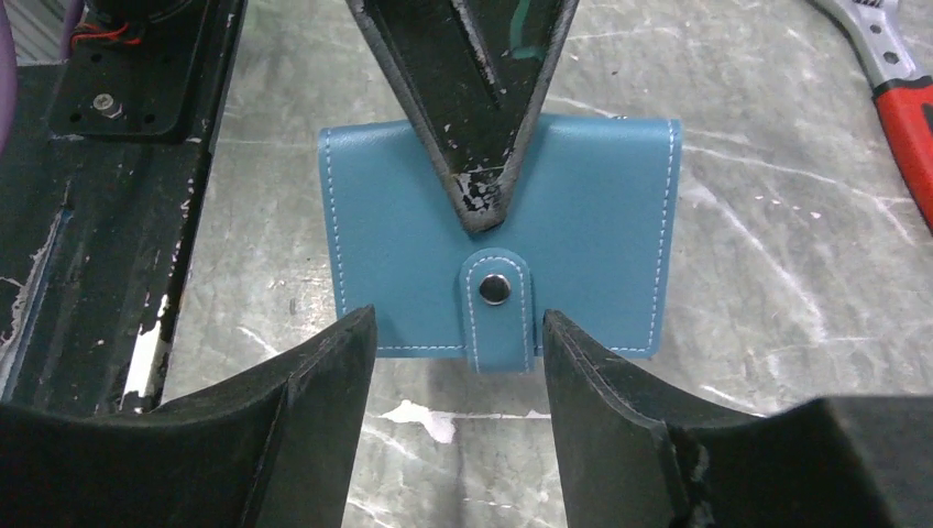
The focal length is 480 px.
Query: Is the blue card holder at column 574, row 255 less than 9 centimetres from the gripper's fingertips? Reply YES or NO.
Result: YES.
